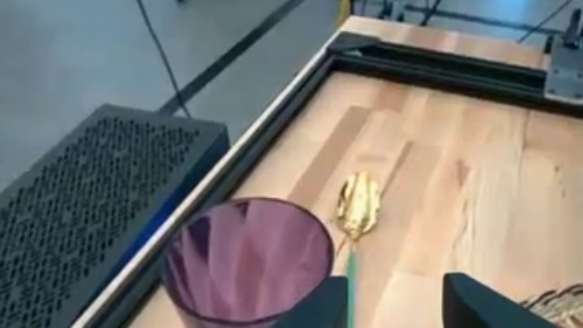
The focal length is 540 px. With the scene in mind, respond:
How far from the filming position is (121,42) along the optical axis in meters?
2.585

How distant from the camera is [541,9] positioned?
109.65 inches

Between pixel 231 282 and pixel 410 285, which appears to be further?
pixel 410 285

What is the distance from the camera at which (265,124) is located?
639 mm

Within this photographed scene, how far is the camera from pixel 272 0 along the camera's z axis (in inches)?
114.44

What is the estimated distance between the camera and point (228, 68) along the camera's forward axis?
2342 millimetres

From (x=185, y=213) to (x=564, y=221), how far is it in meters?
0.369

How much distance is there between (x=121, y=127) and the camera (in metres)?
0.944

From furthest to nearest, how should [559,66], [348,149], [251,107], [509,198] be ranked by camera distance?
[251,107]
[559,66]
[348,149]
[509,198]

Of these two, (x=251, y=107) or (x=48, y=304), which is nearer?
(x=48, y=304)

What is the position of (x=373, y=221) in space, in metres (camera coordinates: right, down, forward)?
(0.080, 0.056, 0.512)

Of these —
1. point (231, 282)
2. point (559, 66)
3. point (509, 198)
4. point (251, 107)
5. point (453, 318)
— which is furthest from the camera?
point (251, 107)

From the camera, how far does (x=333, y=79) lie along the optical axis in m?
0.738

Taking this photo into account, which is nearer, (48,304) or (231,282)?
(231,282)

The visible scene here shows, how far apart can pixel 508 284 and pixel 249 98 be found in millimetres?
1775

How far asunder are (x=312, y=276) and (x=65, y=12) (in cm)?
290.7

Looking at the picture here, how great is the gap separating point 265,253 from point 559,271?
292 mm

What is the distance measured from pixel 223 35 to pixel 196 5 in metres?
0.377

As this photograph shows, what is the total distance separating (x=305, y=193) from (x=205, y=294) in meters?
0.258

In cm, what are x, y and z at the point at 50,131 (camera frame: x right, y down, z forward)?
(-85.7, -11.2, 202.8)

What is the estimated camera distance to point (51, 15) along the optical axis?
2834 mm

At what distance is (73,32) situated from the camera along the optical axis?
105.36 inches

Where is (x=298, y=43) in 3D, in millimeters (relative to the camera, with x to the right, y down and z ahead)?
(42, -543, 2500)
